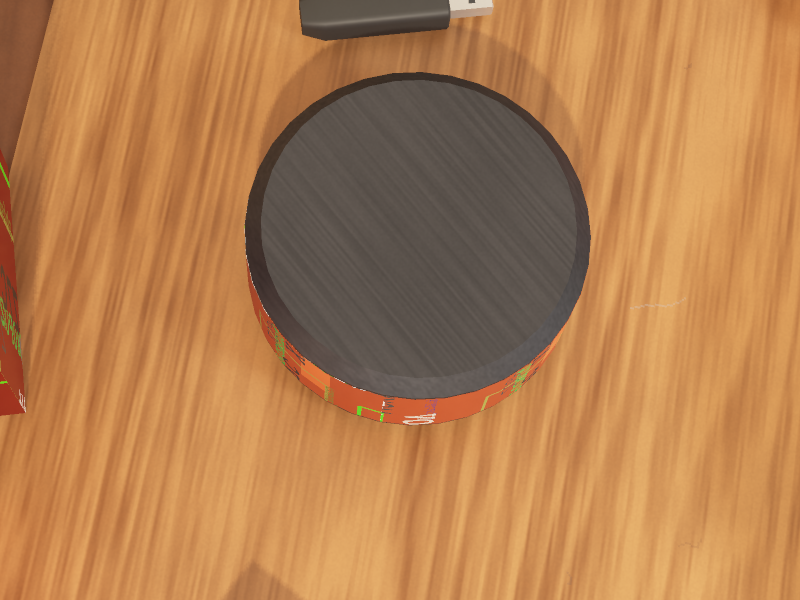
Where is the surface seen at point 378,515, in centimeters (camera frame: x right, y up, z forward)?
(-0.5, -5.4, 44.5)

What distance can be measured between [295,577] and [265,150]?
114 mm

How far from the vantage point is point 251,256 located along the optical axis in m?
0.430

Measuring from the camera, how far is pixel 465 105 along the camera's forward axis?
1.451 ft

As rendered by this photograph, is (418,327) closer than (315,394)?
Yes

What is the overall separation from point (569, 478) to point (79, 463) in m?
0.123

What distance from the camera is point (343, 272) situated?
1.402ft

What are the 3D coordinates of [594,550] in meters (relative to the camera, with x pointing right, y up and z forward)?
(0.049, -0.063, 0.445)

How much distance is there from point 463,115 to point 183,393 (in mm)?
100

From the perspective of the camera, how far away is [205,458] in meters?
0.447

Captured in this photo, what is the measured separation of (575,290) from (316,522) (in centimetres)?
8.7

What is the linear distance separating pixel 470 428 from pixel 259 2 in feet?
0.431

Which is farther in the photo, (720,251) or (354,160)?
(720,251)

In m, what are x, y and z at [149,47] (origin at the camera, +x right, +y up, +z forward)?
(-0.068, 0.068, 0.481)

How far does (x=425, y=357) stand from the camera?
0.422m

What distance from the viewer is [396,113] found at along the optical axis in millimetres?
441

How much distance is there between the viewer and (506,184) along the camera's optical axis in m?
0.436

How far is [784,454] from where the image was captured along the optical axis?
45.6 cm

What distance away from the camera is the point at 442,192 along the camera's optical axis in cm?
43.5

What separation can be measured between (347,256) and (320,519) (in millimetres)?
68
